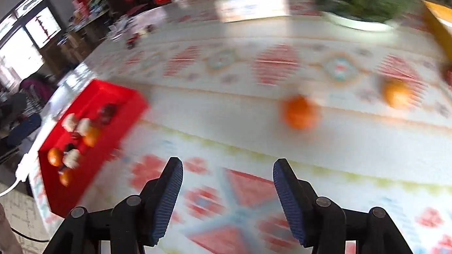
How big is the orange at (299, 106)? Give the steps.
Actual size ≈ 3.3 cm
Endpoints: (299, 94), (299, 129)
Size in pixels = 129 - 94 = 35 px
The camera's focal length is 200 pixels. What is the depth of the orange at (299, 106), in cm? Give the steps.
Distance = focal length * actual size / size in pixels = 200 * 3.3 / 35 = 18.9 cm
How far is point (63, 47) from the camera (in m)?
3.338
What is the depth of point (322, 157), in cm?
16.7
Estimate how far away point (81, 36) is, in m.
3.346
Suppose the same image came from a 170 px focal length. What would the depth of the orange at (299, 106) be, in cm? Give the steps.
Distance = focal length * actual size / size in pixels = 170 * 3.3 / 35 = 16.0 cm
